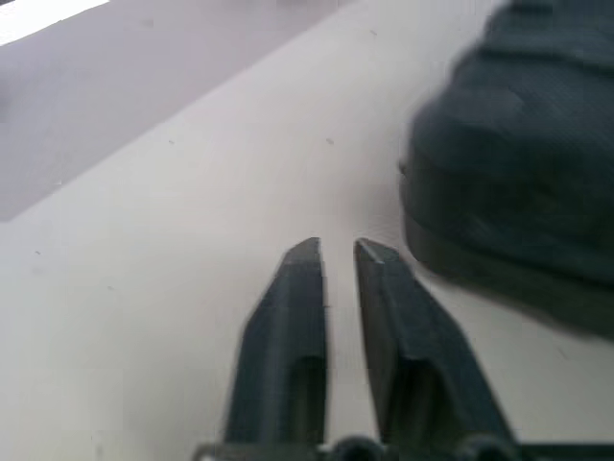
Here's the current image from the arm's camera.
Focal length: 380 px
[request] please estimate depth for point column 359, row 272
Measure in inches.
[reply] 3.5 inches.
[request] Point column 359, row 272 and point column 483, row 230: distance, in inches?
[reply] 2.5 inches.
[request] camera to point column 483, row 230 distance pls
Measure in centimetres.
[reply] 12.8 centimetres.
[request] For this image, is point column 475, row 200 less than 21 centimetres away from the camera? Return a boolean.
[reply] True
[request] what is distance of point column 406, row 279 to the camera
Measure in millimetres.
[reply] 75 millimetres.
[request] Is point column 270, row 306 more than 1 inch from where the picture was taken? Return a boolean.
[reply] True
